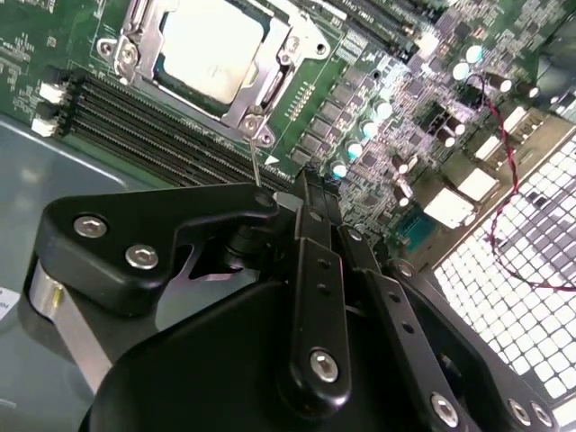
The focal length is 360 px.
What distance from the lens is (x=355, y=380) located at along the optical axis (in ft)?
0.231

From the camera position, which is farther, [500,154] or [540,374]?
[500,154]

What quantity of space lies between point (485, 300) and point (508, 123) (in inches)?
3.59

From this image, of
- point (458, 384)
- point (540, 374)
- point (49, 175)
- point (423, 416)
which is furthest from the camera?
point (49, 175)

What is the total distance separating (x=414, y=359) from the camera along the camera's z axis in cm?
7.3

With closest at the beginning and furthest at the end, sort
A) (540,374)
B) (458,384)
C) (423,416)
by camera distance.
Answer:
(423,416) < (458,384) < (540,374)

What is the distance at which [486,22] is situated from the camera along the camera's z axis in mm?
173

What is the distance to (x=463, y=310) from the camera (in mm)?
174

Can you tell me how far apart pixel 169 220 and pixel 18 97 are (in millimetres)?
175

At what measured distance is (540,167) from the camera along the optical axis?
0.562 ft

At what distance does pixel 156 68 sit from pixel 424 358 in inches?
6.93

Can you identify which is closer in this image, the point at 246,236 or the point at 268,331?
the point at 268,331

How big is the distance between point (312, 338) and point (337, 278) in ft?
0.081

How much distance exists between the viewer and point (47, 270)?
0.070 metres

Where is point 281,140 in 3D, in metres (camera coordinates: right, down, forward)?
(-0.003, -0.042, 0.205)

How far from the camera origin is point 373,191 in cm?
22.1

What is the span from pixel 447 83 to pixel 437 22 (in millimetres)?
38

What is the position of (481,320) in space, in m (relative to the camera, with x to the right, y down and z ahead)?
(0.089, 0.049, 0.162)

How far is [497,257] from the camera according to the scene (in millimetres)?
170

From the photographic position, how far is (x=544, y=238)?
0.153m

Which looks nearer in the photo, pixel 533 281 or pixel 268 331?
pixel 268 331

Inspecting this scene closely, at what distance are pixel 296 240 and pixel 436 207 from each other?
122 millimetres

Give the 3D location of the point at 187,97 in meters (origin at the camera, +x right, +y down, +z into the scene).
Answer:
(-0.053, -0.062, 0.189)
